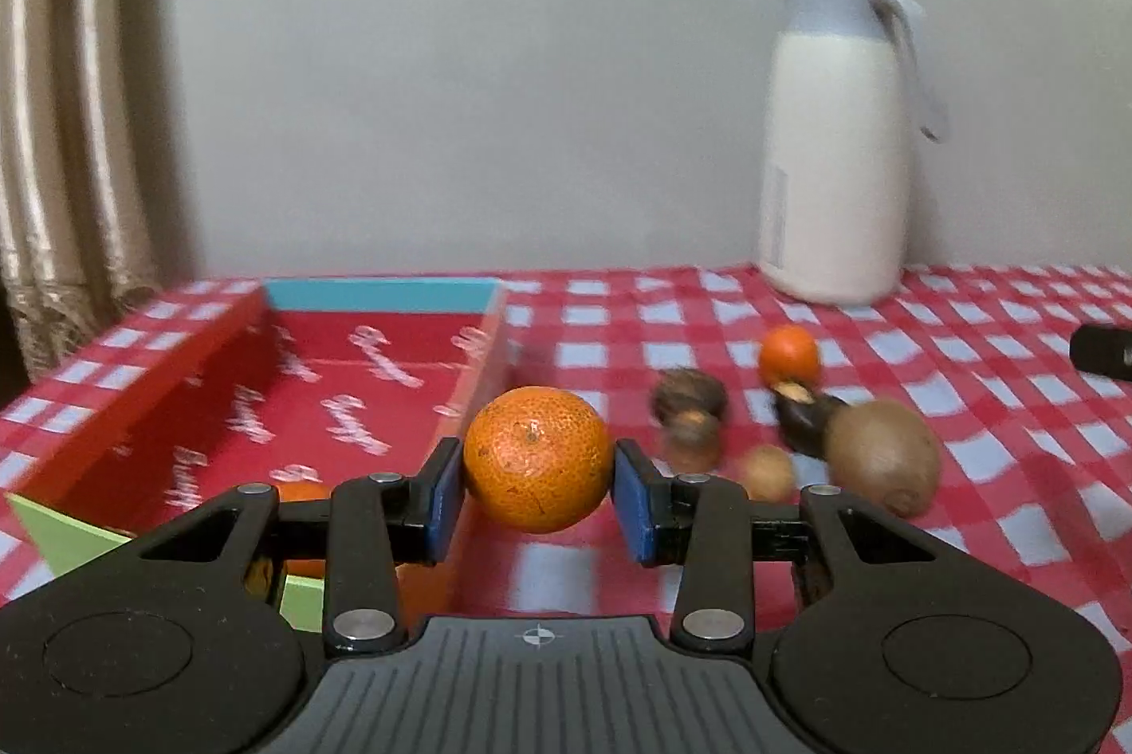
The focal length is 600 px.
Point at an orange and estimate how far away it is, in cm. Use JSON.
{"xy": [536, 458], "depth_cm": 13.1}
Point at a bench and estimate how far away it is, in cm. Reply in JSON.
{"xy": [1018, 524], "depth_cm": 19.4}
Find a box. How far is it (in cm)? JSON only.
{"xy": [379, 308], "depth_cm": 36.7}
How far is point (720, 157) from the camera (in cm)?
53.1
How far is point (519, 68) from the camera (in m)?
0.521
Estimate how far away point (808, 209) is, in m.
0.416
